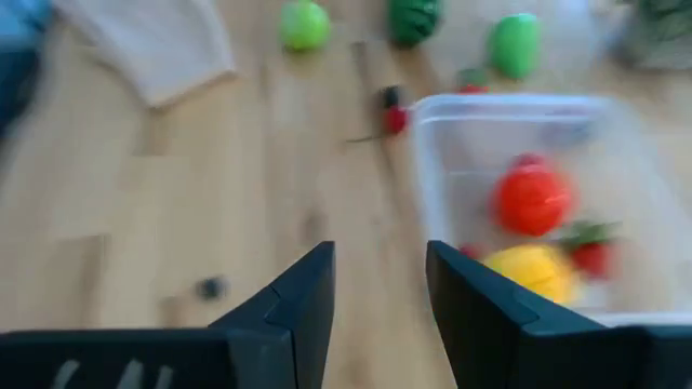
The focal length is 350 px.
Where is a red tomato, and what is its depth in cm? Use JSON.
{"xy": [532, 205], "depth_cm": 25.6}
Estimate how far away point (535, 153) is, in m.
0.327
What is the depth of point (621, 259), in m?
0.277
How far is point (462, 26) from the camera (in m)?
0.417
